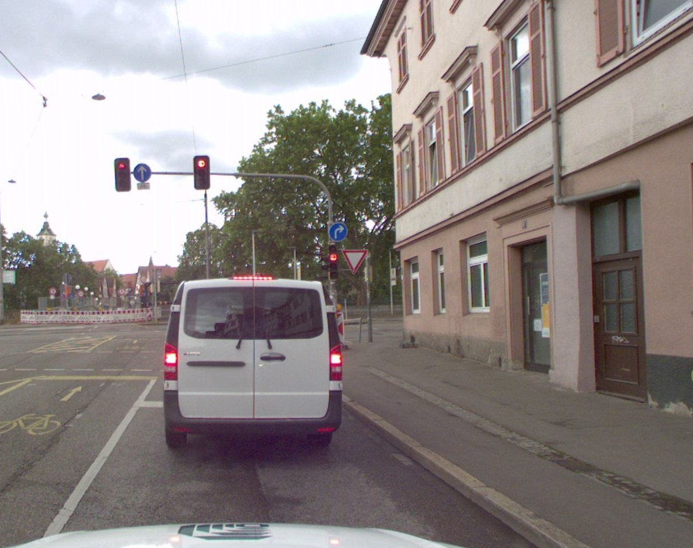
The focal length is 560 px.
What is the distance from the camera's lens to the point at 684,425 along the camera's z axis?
7.46 metres

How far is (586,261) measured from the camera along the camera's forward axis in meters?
10.2

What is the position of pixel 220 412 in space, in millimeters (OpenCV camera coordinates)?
(-1274, 1355, 5334)

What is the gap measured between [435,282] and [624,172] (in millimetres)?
8297

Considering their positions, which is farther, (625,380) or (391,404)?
(625,380)

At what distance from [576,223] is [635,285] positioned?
1397 mm

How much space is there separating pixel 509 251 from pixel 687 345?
4.66 metres

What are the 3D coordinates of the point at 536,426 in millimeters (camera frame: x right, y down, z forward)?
(2181, 1853, 7389)

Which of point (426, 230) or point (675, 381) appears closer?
point (675, 381)

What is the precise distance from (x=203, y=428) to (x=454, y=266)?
36.6 feet

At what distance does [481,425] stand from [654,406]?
269cm

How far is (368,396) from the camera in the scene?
29.9 ft

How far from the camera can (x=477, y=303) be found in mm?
15087

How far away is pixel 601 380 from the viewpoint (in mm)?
10032

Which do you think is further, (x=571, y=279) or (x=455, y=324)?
(x=455, y=324)

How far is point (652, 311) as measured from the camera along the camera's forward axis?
869cm

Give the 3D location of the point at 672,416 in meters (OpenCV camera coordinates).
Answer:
(3.89, 1.80, 8.04)

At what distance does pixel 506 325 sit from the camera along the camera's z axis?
1252 cm

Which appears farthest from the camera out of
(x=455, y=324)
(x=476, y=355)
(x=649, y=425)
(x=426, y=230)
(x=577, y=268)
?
(x=426, y=230)

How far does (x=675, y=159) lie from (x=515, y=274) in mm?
4412

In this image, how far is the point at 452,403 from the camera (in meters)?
8.91

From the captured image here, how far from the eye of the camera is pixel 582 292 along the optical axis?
33.3 ft

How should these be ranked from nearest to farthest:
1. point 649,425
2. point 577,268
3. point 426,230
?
1. point 649,425
2. point 577,268
3. point 426,230
